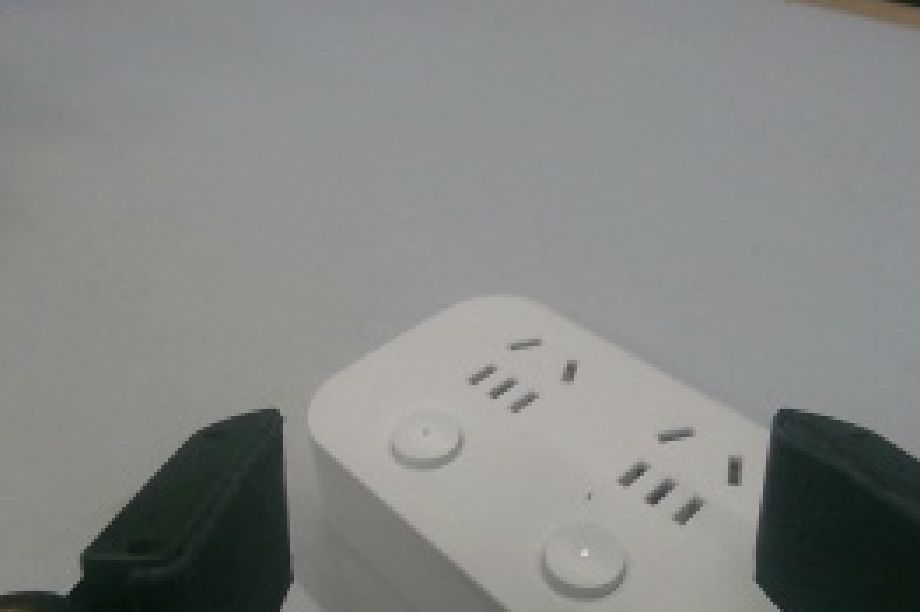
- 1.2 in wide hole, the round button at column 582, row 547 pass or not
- yes
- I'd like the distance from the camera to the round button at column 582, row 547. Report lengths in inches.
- 5.3 in
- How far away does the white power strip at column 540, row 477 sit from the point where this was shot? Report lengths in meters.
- 0.148 m
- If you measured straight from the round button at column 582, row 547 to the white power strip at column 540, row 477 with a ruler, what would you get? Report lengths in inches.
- 0.7 in
